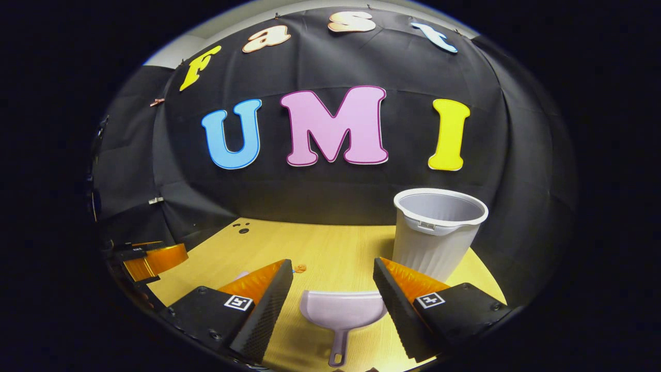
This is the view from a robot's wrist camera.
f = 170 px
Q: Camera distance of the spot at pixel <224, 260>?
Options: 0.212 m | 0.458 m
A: 0.458 m
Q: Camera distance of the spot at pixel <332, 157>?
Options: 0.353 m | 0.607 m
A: 0.607 m
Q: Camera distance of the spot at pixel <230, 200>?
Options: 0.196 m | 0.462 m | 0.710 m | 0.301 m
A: 0.710 m
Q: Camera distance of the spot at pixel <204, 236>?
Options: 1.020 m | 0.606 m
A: 0.606 m
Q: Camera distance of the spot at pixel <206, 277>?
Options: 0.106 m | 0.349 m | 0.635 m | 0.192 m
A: 0.349 m
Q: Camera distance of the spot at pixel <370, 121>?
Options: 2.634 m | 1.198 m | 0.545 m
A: 0.545 m
